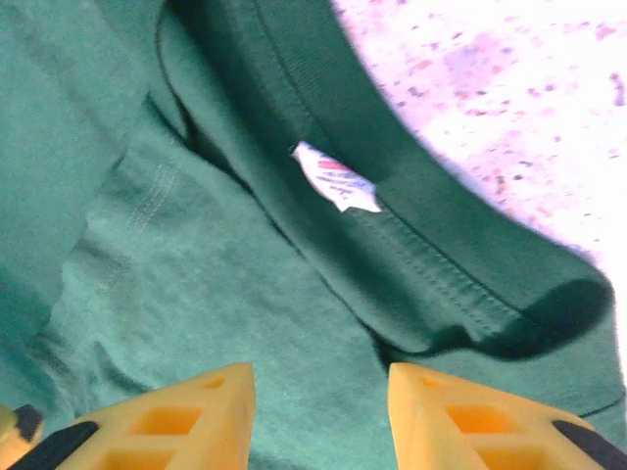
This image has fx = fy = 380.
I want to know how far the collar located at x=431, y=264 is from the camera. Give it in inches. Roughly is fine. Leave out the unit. 5
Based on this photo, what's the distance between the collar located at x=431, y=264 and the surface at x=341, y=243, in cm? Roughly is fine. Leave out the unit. 3
